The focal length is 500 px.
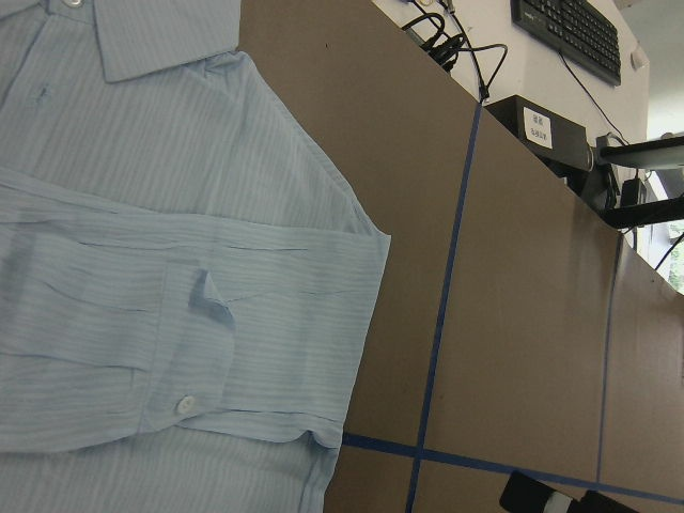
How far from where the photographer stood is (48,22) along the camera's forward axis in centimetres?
29.4

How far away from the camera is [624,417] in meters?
0.788

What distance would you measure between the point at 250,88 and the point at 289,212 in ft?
0.323

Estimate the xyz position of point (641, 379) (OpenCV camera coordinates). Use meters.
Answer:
(0.512, 0.206, 0.848)

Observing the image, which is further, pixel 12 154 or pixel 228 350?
pixel 228 350

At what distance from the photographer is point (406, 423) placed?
1.525 feet

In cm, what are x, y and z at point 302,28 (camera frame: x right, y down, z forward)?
(-3.4, -19.9, 42.7)

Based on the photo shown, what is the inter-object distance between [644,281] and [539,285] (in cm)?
38.6

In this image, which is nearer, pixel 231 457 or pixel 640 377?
pixel 231 457

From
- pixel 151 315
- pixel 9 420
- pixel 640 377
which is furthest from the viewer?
pixel 640 377

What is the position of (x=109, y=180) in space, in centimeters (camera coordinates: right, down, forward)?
(-14.6, -5.0, 31.1)

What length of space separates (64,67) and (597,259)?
0.750 m

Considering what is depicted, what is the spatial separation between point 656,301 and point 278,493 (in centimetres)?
85.5

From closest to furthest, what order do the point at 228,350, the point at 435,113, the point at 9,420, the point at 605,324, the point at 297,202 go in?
the point at 9,420 < the point at 228,350 < the point at 297,202 < the point at 435,113 < the point at 605,324

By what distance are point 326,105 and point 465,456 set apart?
1.241 ft

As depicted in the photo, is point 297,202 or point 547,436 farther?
point 547,436

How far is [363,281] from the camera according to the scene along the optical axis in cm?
43.5

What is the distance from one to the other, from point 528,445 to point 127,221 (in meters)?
0.520

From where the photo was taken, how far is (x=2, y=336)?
10.43 inches

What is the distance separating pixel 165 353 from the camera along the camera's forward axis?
12.60 inches

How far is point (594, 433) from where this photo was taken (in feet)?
2.350

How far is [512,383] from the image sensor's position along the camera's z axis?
587mm

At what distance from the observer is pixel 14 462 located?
0.867 ft
